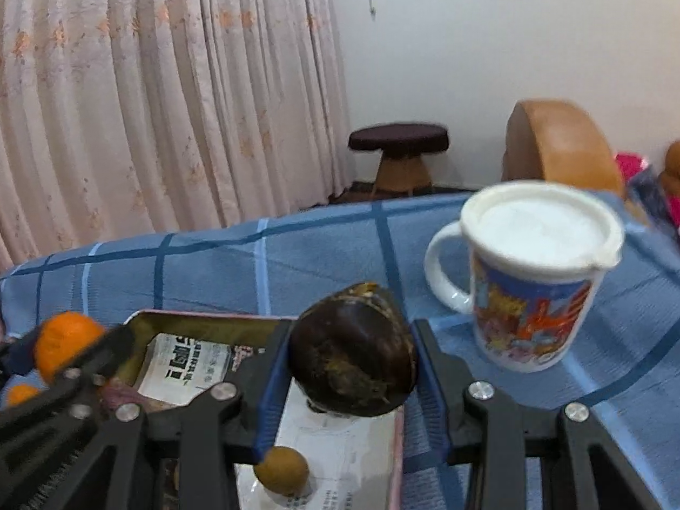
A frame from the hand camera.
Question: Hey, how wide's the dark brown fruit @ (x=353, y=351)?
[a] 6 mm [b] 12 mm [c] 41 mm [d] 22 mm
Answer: c

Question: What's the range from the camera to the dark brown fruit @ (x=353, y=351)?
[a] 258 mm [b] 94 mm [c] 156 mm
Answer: b

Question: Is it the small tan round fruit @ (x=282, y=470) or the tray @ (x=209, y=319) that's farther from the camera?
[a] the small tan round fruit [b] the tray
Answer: b

